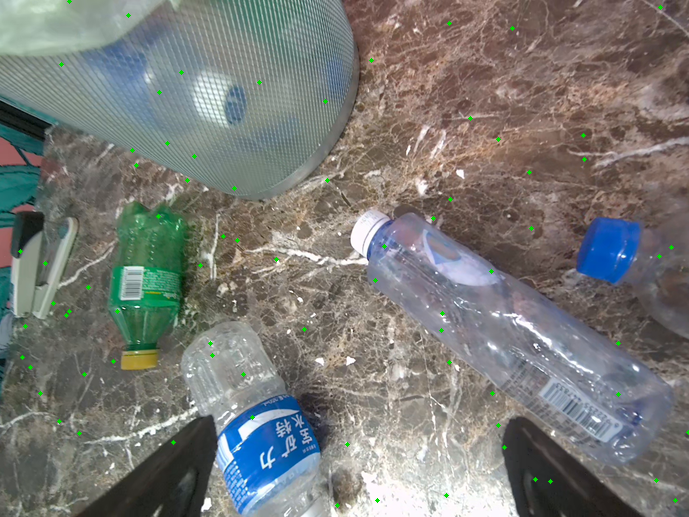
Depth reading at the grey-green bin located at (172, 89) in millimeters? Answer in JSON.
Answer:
{"answer_mm": 177}
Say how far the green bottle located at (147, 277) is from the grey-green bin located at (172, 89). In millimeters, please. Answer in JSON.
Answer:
{"answer_mm": 190}
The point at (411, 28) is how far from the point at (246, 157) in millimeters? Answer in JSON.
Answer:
{"answer_mm": 188}
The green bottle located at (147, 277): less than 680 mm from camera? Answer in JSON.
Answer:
{"answer": true}
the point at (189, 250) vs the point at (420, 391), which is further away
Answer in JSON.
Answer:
{"answer": "point at (189, 250)"}
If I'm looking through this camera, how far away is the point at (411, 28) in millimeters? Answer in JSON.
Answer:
{"answer_mm": 270}
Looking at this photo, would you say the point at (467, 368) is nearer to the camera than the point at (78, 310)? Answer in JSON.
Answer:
{"answer": true}
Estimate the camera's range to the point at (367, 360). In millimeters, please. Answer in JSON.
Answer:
{"answer_mm": 227}
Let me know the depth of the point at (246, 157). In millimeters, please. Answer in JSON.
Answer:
{"answer_mm": 242}
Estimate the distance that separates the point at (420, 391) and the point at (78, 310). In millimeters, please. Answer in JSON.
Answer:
{"answer_mm": 499}
